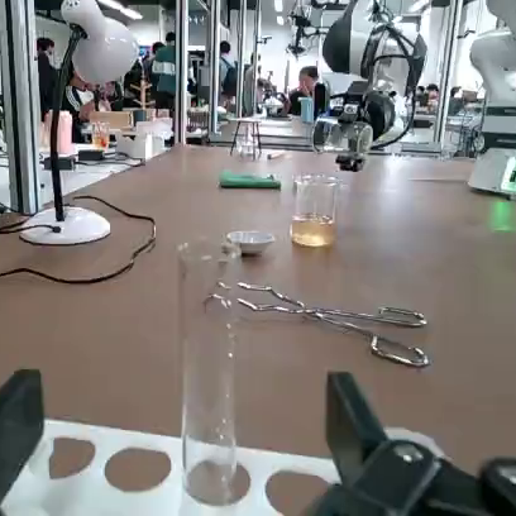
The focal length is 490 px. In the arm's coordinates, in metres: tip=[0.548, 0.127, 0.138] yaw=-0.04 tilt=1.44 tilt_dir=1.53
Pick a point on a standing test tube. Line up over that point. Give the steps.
Standing test tube: at (208, 366)
Going straight down, the gripper lands at: (187, 378)
Gap right in the image ≈ 0.006 m
Gap up in the image ≈ -0.003 m
Image right, in the arm's axes = (cos(yaw), sin(yaw)) = (cos(-0.04), sin(-0.04)) = (0.999, -0.040)
Image up, in the arm's axes = (-sin(yaw), cos(yaw)) = (0.040, 0.999)
Move = gap right × image right + gap up × image up = 0.006 × (0.999, -0.040) + (-0.003) × (0.040, 0.999) = (0.006, -0.003) m
Goal = tip + move = (0.548, 0.127) + (0.006, -0.003) = (0.554, 0.124) m
Length of the move = √(0.006² + (-0.003)²) = 0.007 m
Lined up to begin with (within 0.02 m)? 0.007 < 0.02, so yes
